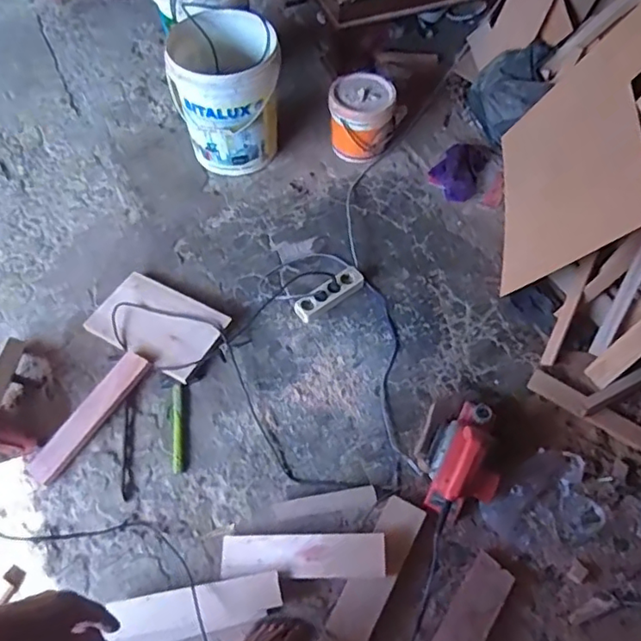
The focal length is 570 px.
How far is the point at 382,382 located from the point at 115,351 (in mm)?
676

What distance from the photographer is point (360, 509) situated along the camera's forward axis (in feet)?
4.044

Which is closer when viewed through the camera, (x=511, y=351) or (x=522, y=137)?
(x=511, y=351)

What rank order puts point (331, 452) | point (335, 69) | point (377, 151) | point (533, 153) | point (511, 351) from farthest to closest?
point (335, 69) → point (377, 151) → point (533, 153) → point (511, 351) → point (331, 452)

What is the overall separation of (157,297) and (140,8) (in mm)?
1282

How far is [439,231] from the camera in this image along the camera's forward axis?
1675 millimetres

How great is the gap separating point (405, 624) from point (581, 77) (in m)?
1.418

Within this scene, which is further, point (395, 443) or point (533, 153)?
point (533, 153)

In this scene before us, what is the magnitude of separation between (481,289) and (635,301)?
37.4cm

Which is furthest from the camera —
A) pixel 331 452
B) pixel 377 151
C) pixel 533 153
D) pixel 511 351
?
pixel 377 151

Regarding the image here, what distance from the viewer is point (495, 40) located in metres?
2.017

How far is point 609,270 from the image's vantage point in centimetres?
142.0

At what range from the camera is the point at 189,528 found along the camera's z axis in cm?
124.1

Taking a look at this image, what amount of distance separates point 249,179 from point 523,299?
90.4 cm

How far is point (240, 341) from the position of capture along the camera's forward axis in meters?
1.461

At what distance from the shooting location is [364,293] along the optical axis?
5.041 feet

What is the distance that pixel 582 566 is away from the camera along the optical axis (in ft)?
3.899

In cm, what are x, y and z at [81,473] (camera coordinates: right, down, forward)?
(-55.1, 35.2, 130.7)

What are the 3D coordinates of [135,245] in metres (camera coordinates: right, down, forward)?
(-0.533, -0.217, 1.635)

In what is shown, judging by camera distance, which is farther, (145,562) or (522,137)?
(522,137)

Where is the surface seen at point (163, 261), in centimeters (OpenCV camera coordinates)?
(-44.7, -16.8, 161.2)

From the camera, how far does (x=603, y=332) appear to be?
139.6 cm

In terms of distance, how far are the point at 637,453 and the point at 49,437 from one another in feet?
4.476
